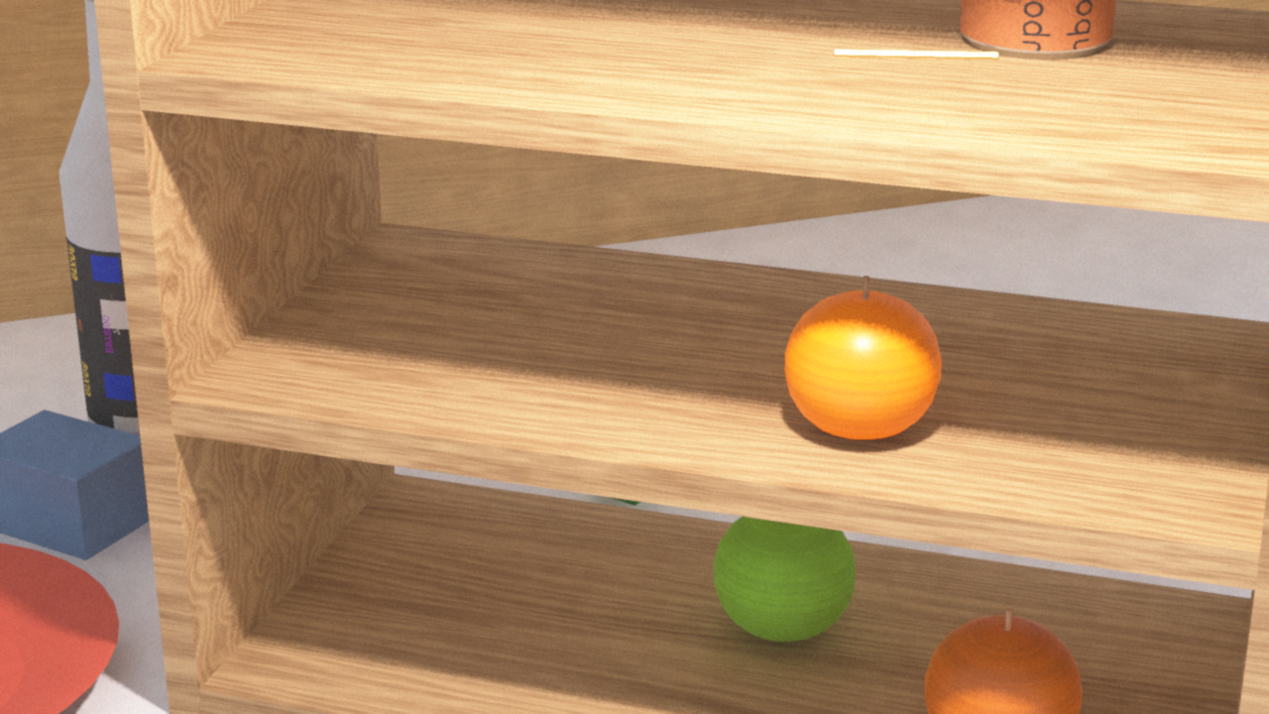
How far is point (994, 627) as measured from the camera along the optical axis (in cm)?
97.8

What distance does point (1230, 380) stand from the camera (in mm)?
1005

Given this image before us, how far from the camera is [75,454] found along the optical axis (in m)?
1.207

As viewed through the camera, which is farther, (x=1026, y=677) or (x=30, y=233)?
(x=30, y=233)

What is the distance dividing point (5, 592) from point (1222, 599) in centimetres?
62.9

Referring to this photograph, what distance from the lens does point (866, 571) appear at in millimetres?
1152

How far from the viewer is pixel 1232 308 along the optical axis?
1.517 metres

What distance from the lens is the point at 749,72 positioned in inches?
36.29

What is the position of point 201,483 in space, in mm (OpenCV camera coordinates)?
(-202, 59, 1028)

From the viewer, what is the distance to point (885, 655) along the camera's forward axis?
3.532ft

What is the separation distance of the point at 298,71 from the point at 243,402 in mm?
157

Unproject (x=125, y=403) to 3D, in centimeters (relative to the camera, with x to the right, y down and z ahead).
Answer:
(-28.9, 2.6, 124.7)

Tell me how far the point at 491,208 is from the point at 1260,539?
823 mm

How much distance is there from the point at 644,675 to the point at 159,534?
24.0 centimetres

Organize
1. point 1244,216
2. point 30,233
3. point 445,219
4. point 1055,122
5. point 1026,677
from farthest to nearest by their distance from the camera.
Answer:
point 445,219 → point 30,233 → point 1026,677 → point 1055,122 → point 1244,216

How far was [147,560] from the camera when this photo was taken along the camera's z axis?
3.936 feet
